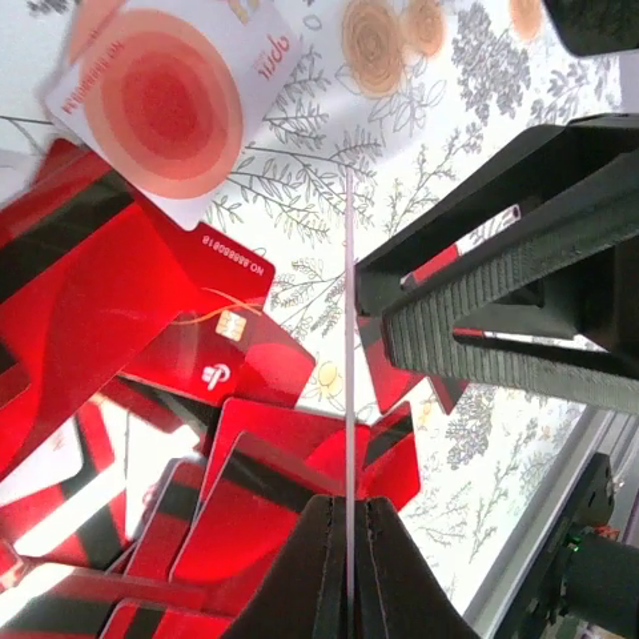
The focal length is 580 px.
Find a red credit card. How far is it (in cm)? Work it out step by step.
Position in the image: (191, 360)
Endpoints: (169, 389), (216, 230)
Apparent size = √((216 - 169)² + (389 - 230)²) = 166 px
True size ≈ 5.3 cm
Distance = focal length × true size / apparent size = 580 × 5.3 / 166 = 18.5 cm
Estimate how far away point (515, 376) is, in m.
0.136
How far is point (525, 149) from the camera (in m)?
0.163
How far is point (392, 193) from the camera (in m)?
0.259
